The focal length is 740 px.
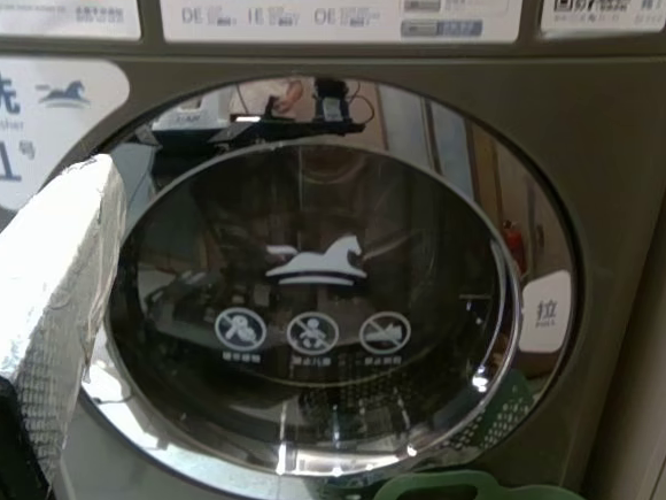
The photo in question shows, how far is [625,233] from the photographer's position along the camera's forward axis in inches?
28.63

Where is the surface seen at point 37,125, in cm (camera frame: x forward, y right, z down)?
(64.5, -25.3, -10.7)

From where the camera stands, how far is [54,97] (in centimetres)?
62.8

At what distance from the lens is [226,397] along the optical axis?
845 mm

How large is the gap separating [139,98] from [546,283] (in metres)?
0.425

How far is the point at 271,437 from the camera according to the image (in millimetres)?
871

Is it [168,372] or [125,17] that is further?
[168,372]

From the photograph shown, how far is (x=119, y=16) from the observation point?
1.909ft

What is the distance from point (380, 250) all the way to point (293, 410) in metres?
0.232

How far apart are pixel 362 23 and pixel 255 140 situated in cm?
14.3

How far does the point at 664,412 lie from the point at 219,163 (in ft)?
1.866

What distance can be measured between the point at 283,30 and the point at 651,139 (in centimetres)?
34.1

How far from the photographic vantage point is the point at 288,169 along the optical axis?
2.231 ft

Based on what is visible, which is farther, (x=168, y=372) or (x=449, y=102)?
(x=168, y=372)

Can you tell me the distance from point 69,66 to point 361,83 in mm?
239

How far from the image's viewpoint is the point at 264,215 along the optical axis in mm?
710

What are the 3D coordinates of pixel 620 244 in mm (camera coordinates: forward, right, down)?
(735, 283, -6)

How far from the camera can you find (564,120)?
2.111 ft

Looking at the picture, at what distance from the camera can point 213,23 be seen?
1.911 feet

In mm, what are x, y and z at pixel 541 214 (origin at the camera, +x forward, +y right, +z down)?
(708, 198, -34)

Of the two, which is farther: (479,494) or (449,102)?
(479,494)
